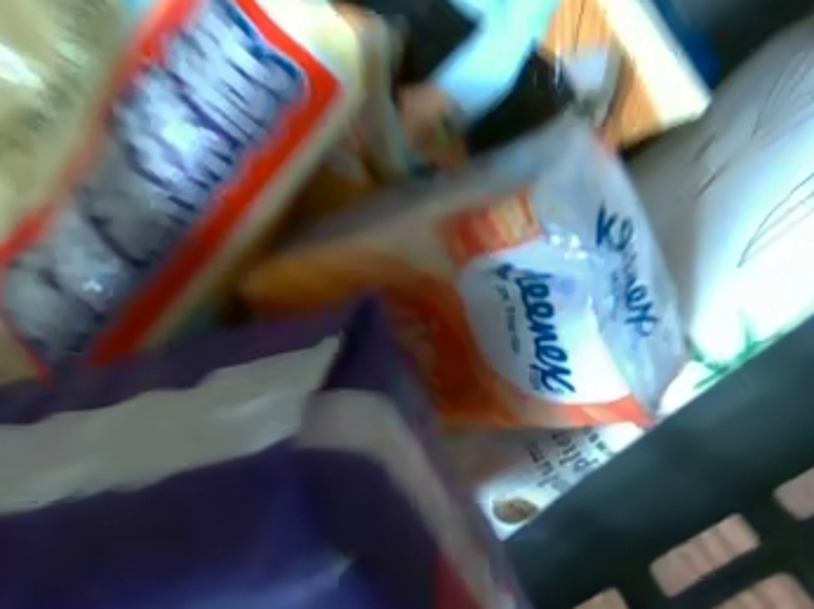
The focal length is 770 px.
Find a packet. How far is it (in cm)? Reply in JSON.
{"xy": [509, 259], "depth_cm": 12.7}
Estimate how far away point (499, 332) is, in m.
0.135
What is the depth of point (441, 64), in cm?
13.7
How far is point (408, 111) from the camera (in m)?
0.142
